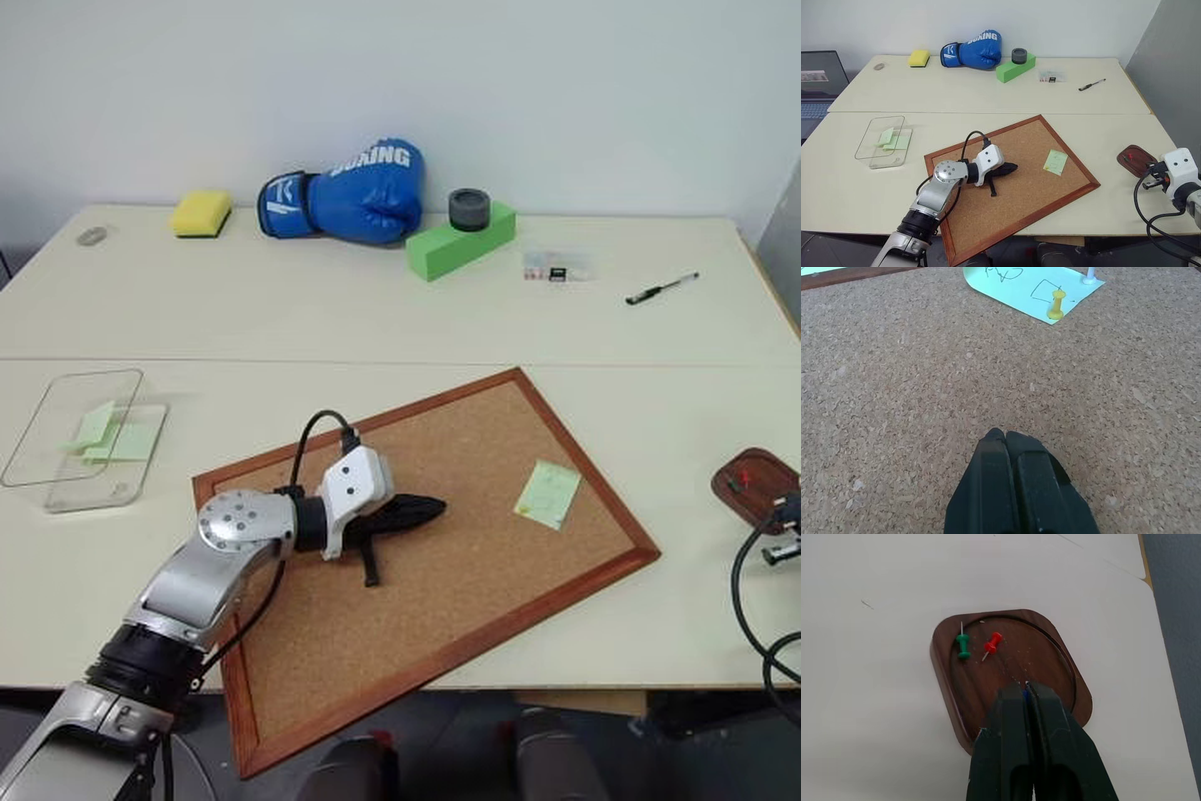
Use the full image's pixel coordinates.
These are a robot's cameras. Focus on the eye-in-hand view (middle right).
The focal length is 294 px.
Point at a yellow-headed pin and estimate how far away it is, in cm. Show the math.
Position in the image: (1056, 303)
Edges: (1054, 318), (1058, 289)
Apparent size = sqrt((1058 - 1054)^2 + (318 - 289)^2) = 29 px
True size ≈ 1.4 cm
Distance = focal length * true size / apparent size = 294 * 1.4 / 29 = 14.2 cm
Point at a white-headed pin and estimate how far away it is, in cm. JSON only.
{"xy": [1091, 268], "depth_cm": 15.9}
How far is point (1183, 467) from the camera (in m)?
0.094
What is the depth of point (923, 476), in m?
0.104
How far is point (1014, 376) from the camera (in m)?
0.128
